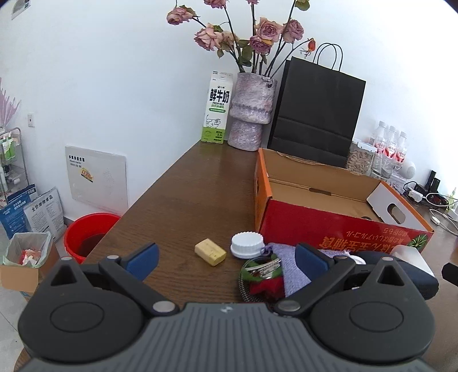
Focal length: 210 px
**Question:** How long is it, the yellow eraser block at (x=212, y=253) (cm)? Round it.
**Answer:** 3

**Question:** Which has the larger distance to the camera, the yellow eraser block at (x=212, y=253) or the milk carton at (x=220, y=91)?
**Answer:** milk carton

